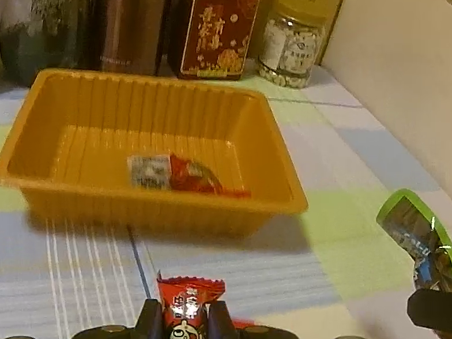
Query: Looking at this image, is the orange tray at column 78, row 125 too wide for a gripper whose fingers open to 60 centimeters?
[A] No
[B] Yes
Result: [A] No
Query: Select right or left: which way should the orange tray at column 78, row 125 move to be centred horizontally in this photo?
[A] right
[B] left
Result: [A] right
